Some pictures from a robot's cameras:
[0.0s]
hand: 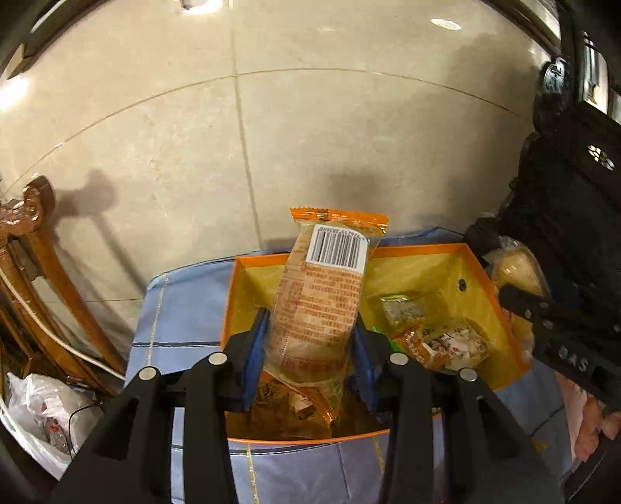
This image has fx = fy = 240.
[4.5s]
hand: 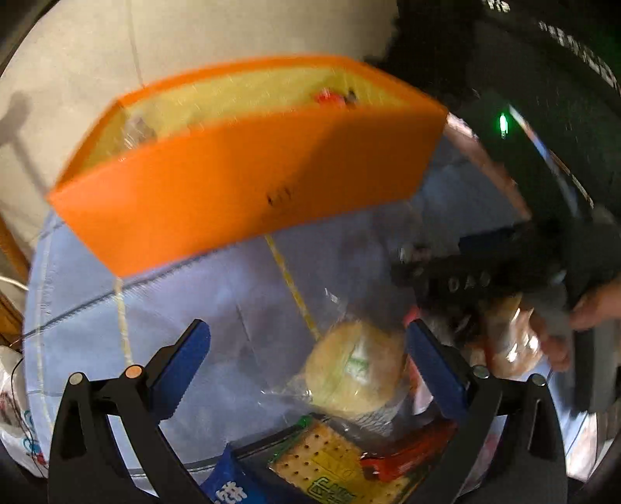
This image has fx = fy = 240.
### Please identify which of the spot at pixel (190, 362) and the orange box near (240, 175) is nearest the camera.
The spot at pixel (190, 362)

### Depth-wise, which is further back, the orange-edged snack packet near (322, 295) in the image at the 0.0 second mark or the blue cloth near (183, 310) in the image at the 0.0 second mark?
The blue cloth

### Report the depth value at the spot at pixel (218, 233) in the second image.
About 19.8cm

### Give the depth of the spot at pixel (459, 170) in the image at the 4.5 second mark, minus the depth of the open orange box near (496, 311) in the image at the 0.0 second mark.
4.6cm

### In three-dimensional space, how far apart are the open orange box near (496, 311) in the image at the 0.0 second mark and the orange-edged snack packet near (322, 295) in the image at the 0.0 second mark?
About 31.5cm

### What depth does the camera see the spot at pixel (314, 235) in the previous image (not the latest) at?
About 12.3cm

